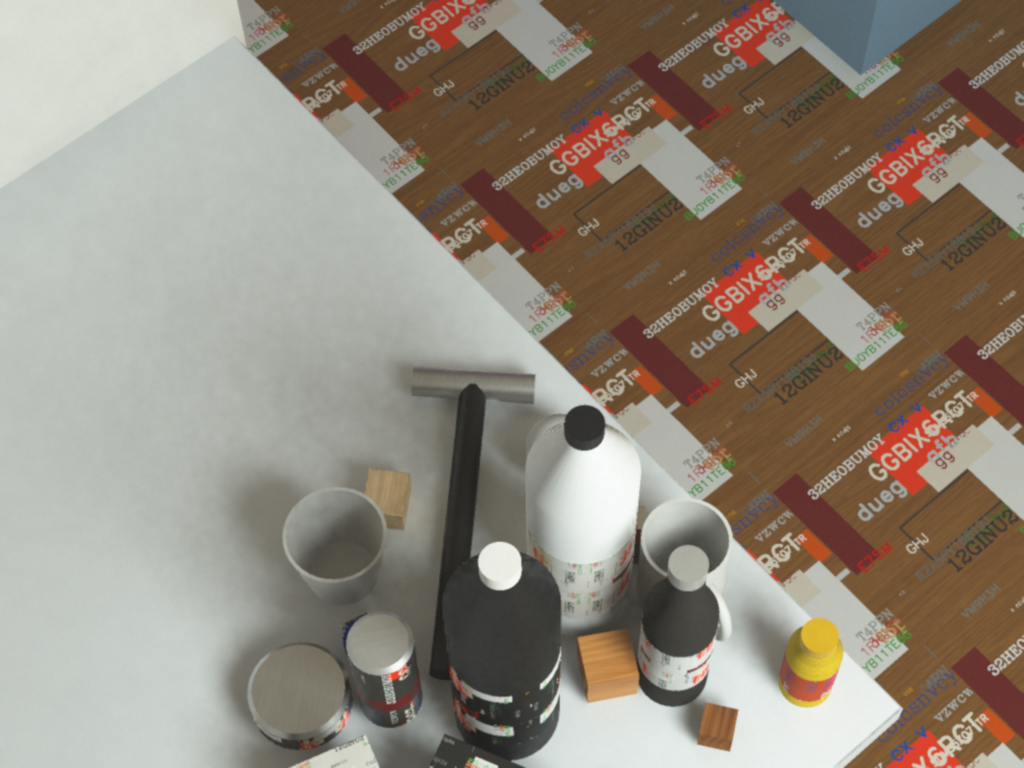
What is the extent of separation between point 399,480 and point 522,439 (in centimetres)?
12.4

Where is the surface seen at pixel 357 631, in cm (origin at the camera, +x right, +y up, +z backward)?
(-12.1, -19.4, -159.6)

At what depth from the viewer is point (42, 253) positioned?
1.925m

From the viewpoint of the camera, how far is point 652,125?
9.487ft

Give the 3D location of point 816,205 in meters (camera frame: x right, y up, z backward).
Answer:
(0.422, 0.247, -2.823)

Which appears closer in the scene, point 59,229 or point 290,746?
point 290,746

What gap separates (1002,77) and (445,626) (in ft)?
5.658

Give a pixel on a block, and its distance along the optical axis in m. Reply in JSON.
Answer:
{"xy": [390, 495], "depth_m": 1.765}

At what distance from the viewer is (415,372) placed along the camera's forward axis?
182.8cm

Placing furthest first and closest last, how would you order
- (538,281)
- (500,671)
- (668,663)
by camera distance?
(538,281)
(668,663)
(500,671)

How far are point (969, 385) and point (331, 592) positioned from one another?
124.7 centimetres

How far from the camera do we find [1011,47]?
294.8 centimetres

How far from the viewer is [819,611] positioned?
2536 mm

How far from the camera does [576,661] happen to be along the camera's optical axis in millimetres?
1723

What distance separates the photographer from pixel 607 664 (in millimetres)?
1676

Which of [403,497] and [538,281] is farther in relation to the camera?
[538,281]

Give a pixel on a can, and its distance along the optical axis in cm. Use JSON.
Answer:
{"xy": [385, 669], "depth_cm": 158.1}

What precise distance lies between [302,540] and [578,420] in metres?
0.356

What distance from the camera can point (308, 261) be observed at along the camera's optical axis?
6.288 ft
